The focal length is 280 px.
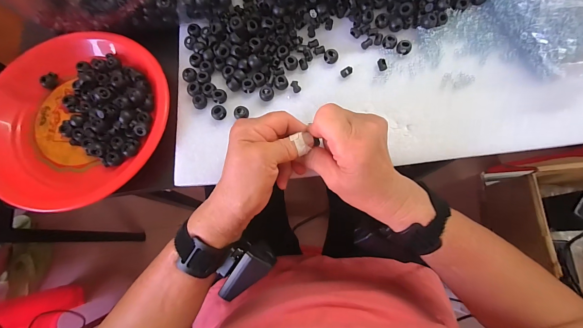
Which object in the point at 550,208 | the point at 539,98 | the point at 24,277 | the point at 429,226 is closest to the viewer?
the point at 429,226

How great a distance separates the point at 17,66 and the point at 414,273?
0.599 metres

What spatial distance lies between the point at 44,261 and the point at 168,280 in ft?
3.536

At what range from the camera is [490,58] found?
0.343 m

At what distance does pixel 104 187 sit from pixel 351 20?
1.210ft

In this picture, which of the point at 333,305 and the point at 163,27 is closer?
the point at 333,305

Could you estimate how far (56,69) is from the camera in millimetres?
367

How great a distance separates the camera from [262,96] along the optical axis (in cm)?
33.8

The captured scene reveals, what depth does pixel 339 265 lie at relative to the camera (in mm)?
439

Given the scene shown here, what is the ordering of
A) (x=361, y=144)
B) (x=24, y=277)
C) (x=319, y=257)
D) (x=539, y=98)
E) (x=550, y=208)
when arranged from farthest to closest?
(x=24, y=277)
(x=550, y=208)
(x=319, y=257)
(x=539, y=98)
(x=361, y=144)

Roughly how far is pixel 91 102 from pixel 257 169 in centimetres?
26.2

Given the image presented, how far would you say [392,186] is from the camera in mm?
259

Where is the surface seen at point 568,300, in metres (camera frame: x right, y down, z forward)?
(0.259, 0.127, 0.259)

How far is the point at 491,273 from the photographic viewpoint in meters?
0.272

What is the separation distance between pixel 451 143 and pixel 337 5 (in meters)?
0.229

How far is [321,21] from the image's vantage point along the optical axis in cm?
36.7

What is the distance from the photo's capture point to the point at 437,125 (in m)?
0.330

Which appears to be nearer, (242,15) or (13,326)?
(242,15)

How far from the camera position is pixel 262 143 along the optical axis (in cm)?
25.8

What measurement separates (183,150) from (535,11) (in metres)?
0.434

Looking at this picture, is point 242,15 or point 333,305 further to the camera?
point 242,15

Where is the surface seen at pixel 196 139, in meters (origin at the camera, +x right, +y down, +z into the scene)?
(-0.114, -0.029, 0.333)

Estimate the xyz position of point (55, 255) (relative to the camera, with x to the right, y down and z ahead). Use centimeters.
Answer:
(-85.8, 33.2, 100.8)
